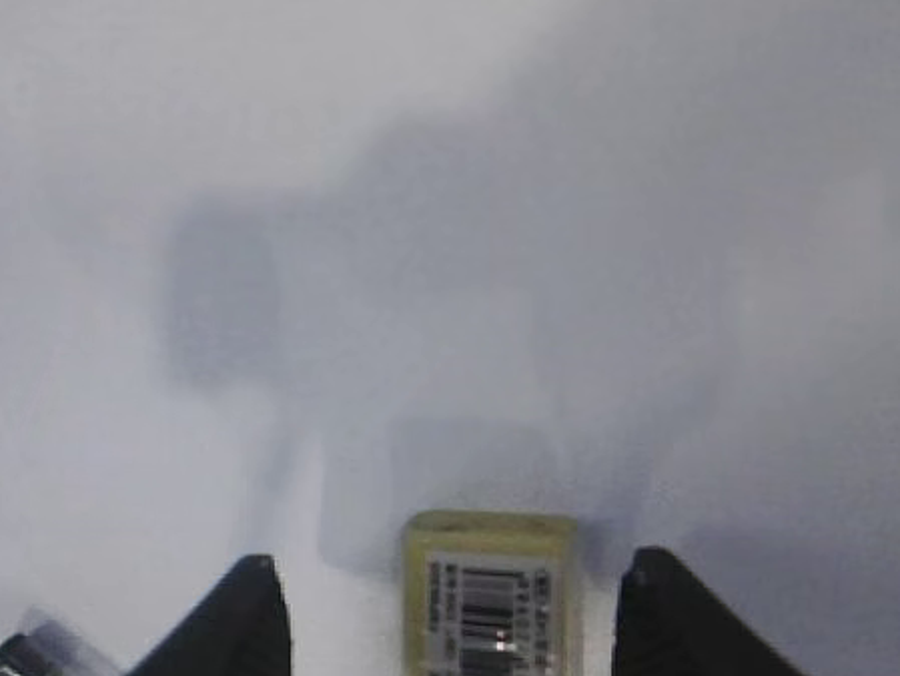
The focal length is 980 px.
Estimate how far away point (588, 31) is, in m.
0.13
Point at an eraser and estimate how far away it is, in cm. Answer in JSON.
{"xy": [494, 644], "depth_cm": 12.4}
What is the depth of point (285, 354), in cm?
14.0
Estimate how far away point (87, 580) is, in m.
0.15
